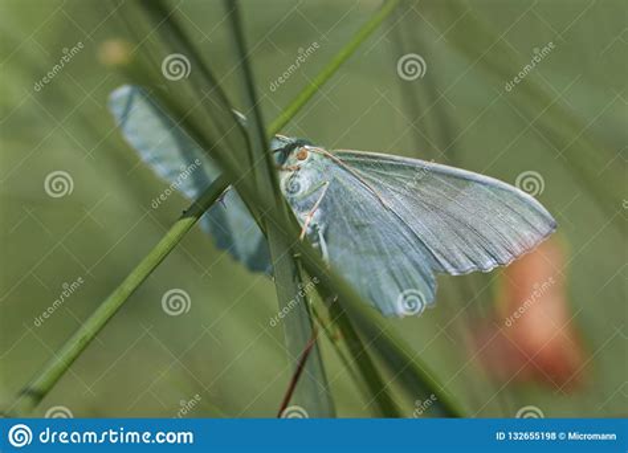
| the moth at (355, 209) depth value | 12.0 centimetres |
